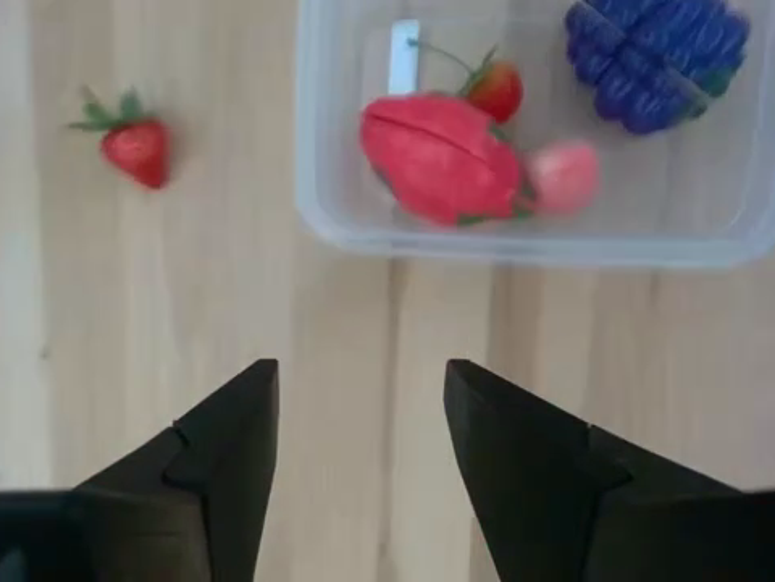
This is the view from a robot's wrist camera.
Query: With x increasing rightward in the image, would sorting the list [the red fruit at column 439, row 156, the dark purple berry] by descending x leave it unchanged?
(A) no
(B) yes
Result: A
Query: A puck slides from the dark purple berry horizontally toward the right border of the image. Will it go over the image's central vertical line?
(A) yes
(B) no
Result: B
